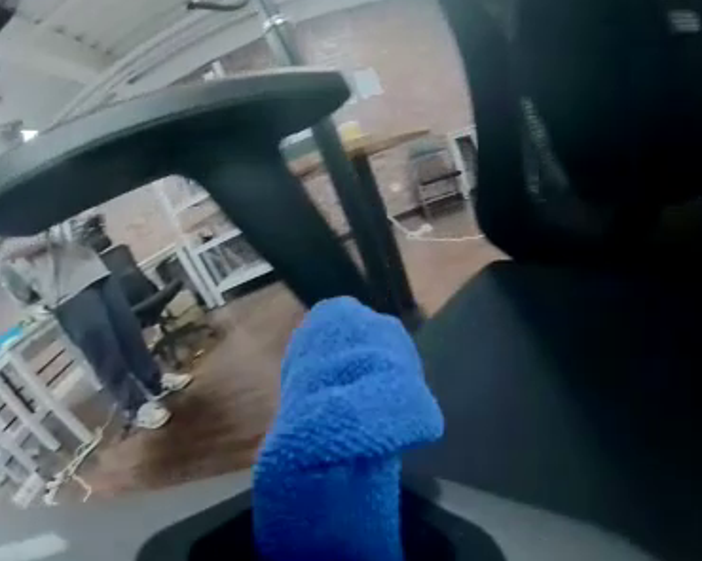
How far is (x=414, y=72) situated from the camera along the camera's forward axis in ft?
8.407

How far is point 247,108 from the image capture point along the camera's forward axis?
153 mm

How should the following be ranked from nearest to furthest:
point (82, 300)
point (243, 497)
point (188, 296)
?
point (243, 497) → point (82, 300) → point (188, 296)

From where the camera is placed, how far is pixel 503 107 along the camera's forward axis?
226 mm

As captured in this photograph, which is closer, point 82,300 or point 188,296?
point 82,300

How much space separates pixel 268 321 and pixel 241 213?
5.858ft

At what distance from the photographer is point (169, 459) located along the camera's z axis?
92.8 cm

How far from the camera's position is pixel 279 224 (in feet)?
0.591

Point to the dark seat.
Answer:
(668, 414)

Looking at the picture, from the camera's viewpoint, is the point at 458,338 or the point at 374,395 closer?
the point at 374,395

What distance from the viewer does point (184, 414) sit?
119.4cm

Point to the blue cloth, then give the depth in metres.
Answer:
[340,448], 0.061 metres

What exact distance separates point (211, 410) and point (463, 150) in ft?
9.788

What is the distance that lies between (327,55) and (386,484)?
3.327m

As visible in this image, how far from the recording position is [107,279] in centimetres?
117.3

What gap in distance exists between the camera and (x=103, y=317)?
109.4cm

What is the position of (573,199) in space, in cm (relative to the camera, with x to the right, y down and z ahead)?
(21.0, -8.2, 23.7)

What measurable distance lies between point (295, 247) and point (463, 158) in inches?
117.78

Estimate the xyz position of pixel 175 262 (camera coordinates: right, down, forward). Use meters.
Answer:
(-1.678, -0.213, 2.493)
